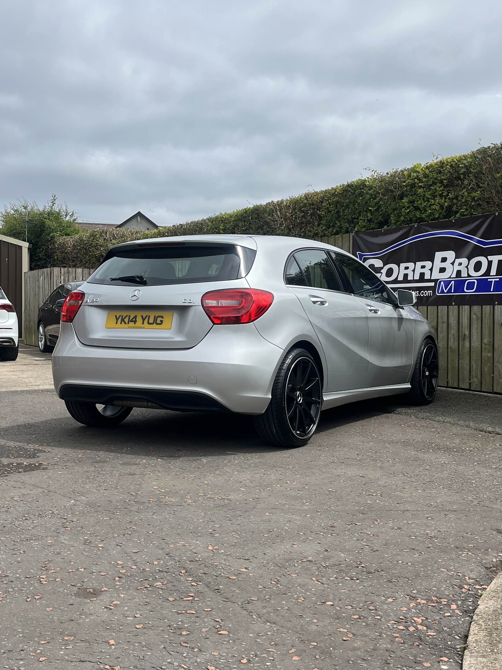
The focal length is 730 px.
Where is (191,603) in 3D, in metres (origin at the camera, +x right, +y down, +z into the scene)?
(-0.23, 1.03, 2.80)

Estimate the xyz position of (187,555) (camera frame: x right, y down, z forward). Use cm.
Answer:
(-29, 100, 329)

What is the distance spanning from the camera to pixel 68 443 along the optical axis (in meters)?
5.77

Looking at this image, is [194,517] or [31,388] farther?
[31,388]

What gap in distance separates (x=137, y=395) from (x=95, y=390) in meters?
0.41

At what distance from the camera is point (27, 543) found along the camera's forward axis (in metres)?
3.39

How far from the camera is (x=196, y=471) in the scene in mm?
4887

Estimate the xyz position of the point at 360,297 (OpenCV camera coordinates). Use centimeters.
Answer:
(105, -36, 700)

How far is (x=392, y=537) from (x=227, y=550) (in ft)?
2.76

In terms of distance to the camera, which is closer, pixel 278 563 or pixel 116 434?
pixel 278 563

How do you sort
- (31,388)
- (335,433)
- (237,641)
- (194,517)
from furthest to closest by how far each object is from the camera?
(31,388) → (335,433) → (194,517) → (237,641)

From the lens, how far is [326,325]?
6184mm

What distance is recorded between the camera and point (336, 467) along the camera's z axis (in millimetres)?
5125

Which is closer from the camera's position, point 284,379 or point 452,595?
point 452,595

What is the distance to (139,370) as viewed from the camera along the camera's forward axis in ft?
17.8

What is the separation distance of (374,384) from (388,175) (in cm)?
444

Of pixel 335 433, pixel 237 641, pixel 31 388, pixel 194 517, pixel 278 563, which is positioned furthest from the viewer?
pixel 31 388

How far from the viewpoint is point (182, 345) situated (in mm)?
5367

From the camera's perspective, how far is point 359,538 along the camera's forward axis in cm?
359

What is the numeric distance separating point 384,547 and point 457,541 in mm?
387

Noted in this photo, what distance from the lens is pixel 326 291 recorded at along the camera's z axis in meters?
6.41

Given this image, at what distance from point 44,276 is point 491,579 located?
17.0m

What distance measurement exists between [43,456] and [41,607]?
2635 millimetres
